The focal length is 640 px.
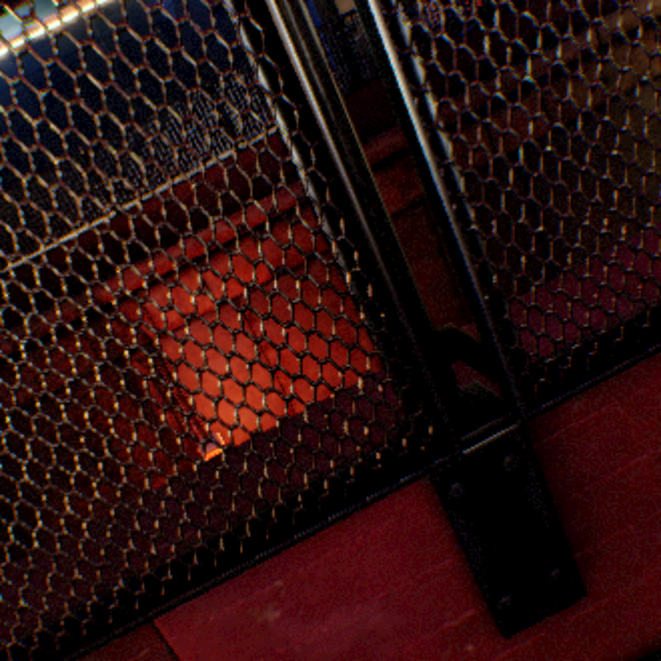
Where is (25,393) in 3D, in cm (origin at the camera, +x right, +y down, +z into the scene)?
(-579, 119, 1144)

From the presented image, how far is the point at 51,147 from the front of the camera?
39.6m

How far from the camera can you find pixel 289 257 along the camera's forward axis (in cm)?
1217

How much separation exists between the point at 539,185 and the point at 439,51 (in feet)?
10.7

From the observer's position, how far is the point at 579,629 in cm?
185

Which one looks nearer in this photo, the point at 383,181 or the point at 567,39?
the point at 567,39

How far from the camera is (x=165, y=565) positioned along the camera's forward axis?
1262mm

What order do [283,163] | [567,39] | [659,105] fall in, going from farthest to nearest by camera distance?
1. [659,105]
2. [567,39]
3. [283,163]

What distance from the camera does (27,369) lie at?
11.3 m

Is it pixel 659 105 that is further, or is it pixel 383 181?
pixel 659 105

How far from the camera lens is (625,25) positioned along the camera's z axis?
41.4ft

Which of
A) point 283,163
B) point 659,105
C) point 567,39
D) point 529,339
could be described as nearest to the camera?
point 283,163

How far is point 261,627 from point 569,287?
1297 millimetres

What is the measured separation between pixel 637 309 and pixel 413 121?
2.15 ft

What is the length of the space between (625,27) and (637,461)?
1316 centimetres

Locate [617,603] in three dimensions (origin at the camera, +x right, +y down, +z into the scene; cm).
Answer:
(78, 76, 186)

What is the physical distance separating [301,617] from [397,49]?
4.28 feet

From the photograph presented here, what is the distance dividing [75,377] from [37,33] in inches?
1166

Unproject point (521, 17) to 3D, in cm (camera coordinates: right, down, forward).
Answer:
(32, -53, 116)

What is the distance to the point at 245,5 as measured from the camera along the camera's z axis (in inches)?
40.4

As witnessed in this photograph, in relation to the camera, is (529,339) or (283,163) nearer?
(283,163)

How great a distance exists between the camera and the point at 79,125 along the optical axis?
40.0 meters

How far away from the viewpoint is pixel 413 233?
42.0 feet
